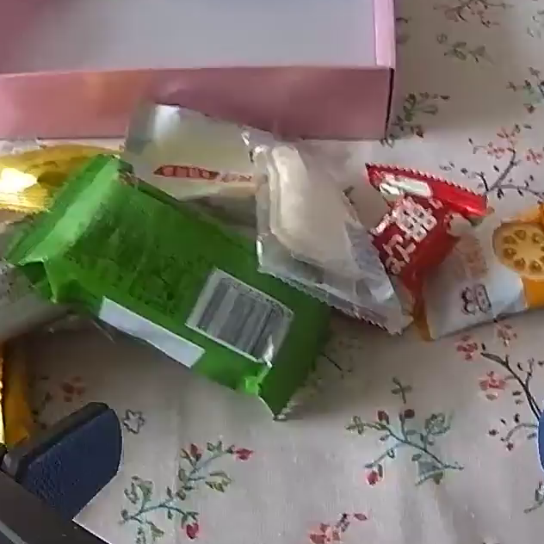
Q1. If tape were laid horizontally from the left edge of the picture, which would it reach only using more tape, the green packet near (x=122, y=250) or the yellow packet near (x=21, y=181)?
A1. The green packet

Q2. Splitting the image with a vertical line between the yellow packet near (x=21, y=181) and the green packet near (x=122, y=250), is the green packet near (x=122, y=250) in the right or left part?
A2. Right

